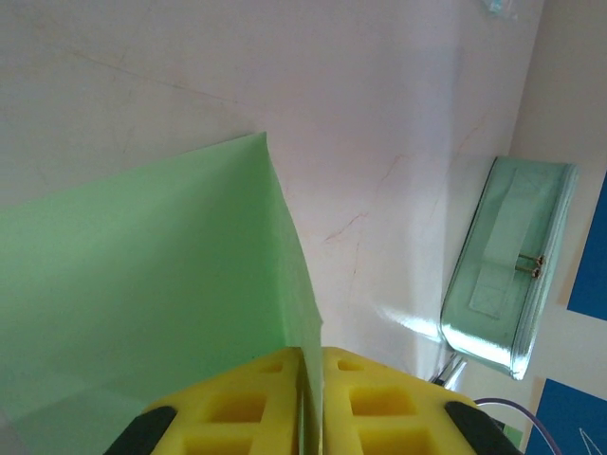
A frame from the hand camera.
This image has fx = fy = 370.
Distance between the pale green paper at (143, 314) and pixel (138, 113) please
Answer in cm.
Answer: It's about 6.0 cm.
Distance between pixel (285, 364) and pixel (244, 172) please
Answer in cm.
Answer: It's about 7.6 cm.
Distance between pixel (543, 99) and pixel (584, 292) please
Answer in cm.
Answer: It's about 31.4 cm.
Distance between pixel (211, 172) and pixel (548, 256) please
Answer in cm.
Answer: It's about 40.1 cm.
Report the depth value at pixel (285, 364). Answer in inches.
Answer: I'd say 3.2 in.
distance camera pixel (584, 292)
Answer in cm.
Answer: It's about 58.4 cm away.
